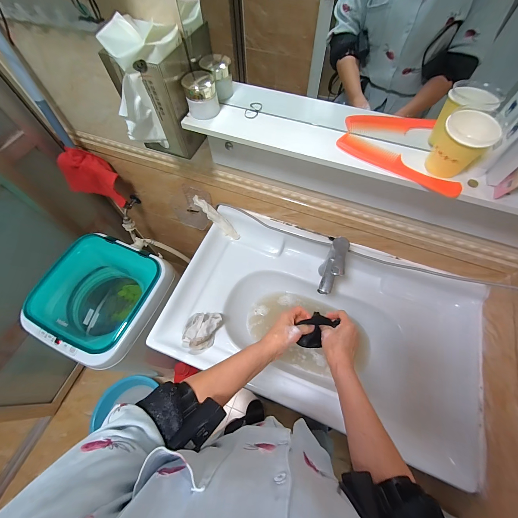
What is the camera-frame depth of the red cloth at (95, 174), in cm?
89.5
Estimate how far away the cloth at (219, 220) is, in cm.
81.1
